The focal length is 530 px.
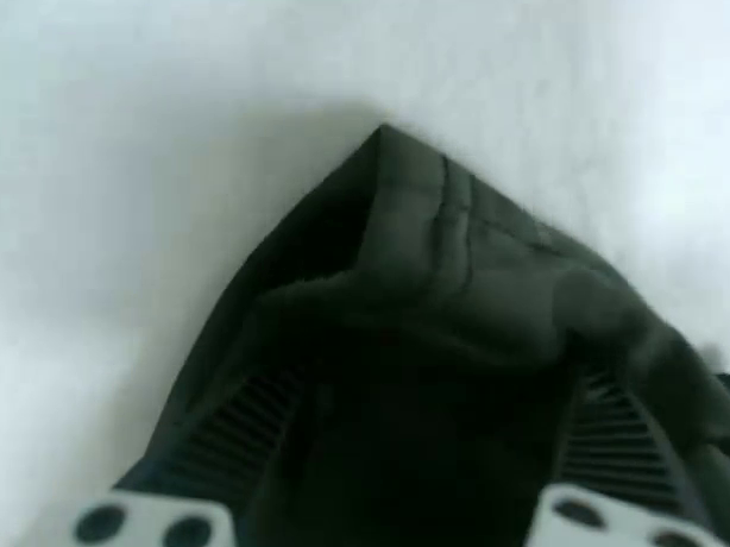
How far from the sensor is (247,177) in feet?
0.369

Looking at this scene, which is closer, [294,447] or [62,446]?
[294,447]

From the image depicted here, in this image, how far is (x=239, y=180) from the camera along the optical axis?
0.113 metres

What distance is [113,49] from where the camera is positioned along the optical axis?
103 millimetres

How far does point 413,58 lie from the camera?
0.346 feet

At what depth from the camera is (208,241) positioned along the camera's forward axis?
11.7 centimetres

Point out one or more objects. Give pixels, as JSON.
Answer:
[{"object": "dark shirt", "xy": [433, 283]}]

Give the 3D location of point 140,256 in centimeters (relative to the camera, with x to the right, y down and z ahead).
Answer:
(-4.9, -0.4, 11.8)

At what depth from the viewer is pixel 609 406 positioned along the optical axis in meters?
0.102

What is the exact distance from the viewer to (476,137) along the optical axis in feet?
0.363

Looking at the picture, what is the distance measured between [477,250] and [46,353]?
0.100m

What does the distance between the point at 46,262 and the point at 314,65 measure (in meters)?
0.071

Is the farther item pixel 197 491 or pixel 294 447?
pixel 294 447

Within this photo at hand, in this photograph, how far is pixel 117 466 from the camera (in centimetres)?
13.7

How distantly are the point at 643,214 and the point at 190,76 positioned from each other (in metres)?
0.099

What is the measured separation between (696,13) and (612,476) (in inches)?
3.46

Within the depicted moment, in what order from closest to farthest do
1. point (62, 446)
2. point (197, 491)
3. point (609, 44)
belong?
point (197, 491) → point (609, 44) → point (62, 446)

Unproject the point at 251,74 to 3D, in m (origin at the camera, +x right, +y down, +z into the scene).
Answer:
(-0.022, -0.039, 0.106)
